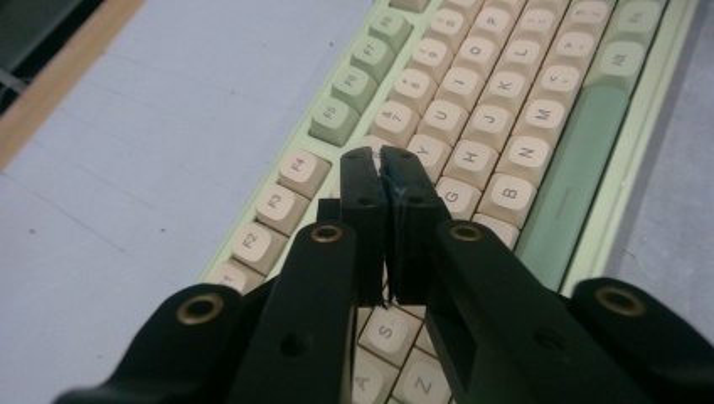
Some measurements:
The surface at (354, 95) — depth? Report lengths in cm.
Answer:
Close to 16.6 cm.
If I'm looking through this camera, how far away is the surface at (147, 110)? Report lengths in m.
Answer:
The camera is 0.259 m from the surface at (147, 110).
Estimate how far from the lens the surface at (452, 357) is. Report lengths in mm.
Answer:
The surface at (452, 357) sits about 72 mm away.
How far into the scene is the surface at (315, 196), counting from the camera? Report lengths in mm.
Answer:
Close to 160 mm.
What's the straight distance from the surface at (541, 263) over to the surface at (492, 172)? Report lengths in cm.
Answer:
I'd say 4.1 cm.
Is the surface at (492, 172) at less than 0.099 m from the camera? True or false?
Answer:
False
